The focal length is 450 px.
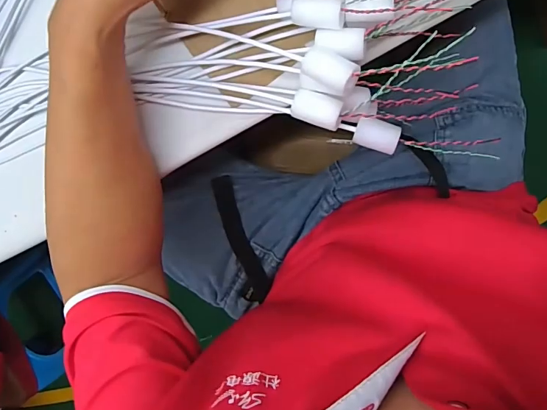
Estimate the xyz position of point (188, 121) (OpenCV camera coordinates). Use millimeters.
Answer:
(-67, -65, 345)

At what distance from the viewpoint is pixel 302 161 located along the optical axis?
629 mm

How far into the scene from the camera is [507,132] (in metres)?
0.444

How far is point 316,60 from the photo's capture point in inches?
10.61

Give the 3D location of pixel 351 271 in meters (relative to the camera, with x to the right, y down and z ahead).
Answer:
(0.065, 0.057, 0.377)

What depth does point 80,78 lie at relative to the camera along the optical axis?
0.825 feet

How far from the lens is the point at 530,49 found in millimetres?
930

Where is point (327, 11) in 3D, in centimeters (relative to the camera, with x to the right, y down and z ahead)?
(3.6, -12.2, 26.9)

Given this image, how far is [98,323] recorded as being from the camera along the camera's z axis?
30.4 cm

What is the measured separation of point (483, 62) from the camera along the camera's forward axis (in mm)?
437

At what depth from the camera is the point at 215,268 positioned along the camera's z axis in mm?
535

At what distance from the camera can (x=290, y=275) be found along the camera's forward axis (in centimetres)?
44.6
